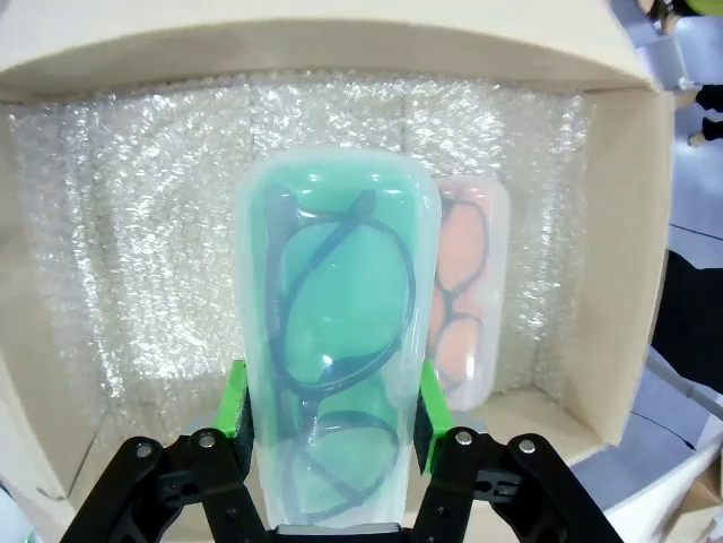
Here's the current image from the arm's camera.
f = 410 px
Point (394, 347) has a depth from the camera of 4.6 inches.
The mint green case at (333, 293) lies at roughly 4.4 inches from the camera.
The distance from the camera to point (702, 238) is 63.7 inches.
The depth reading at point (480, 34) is 5.8 inches.
